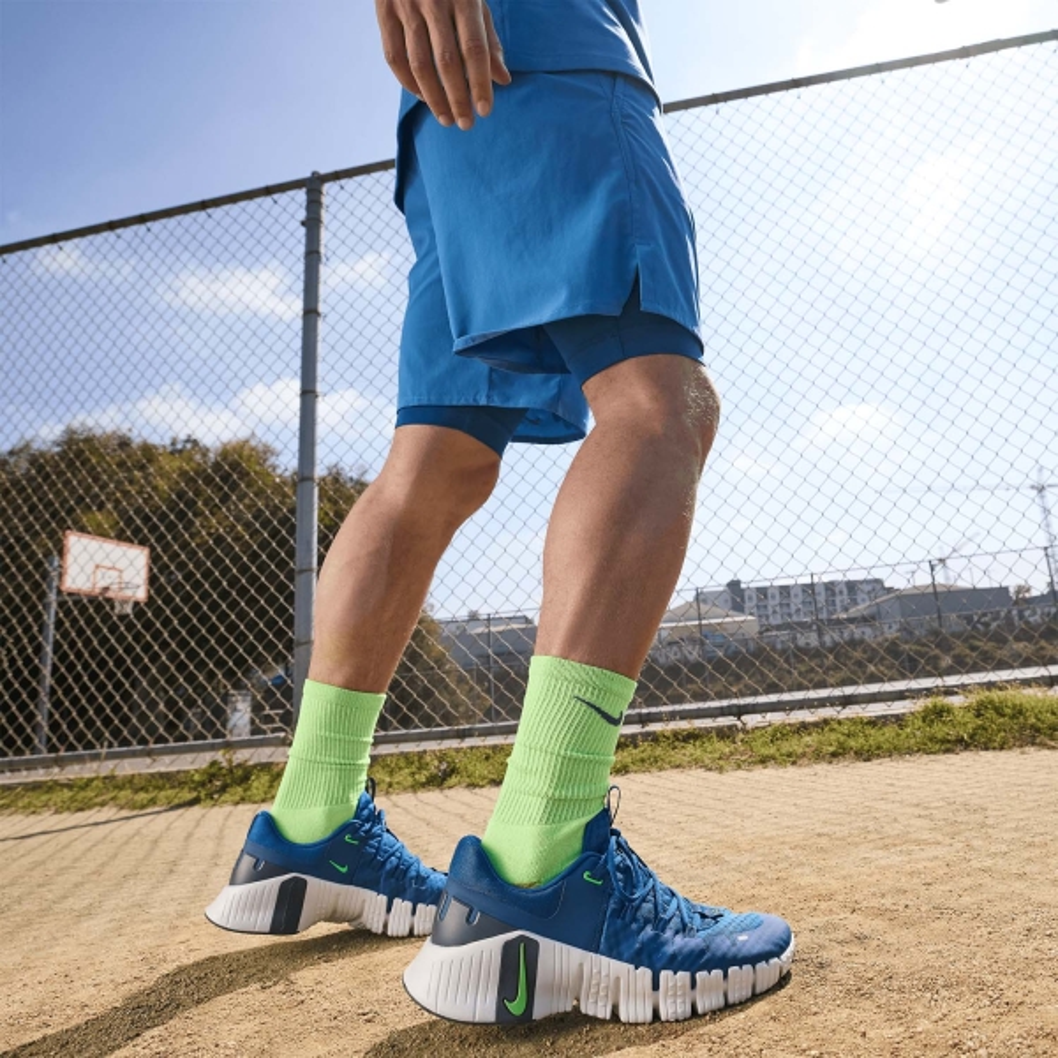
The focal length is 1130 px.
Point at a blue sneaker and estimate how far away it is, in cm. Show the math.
Position in the image: (588, 942)
Edge pixels: (429, 942), (792, 949)
Size in pixels = sqrt((792 - 429)^2 + (949 - 942)^2) = 363 px
Actual size: about 26.8 cm
Distance = focal length * actual size / size in pixels = 1130 * 26.8 / 363 = 83.4 cm
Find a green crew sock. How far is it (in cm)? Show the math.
Position in the image: (556, 769)
Edge pixels: (519, 884), (589, 665)
Size in pixels = sqrt((589 - 519)^2 + (884 - 665)^2) = 230 px
Actual size: about 17.7 cm
Distance = focal length * actual size / size in pixels = 1130 * 17.7 / 230 = 87.0 cm
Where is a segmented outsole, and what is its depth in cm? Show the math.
Position in the image: (577, 983)
Edge pixels: (404, 979), (771, 986)
Size in pixels = sqrt((771 - 404)^2 + (986 - 979)^2) = 367 px
Actual size: about 26.7 cm
Distance = focal length * actual size / size in pixels = 1130 * 26.7 / 367 = 82.2 cm
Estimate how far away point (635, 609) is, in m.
0.874
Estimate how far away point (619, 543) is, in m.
0.876
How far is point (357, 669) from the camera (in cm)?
109.5
